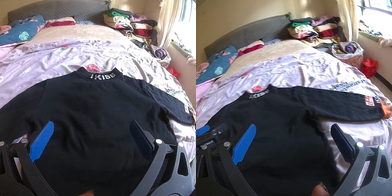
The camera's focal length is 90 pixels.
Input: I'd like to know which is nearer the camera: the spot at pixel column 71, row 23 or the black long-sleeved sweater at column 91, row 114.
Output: the black long-sleeved sweater at column 91, row 114
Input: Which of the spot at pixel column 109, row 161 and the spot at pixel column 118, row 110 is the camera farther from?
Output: the spot at pixel column 118, row 110
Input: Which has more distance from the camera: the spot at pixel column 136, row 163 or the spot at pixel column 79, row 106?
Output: the spot at pixel column 79, row 106
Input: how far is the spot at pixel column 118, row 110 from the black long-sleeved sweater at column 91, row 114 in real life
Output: 7.6 centimeters
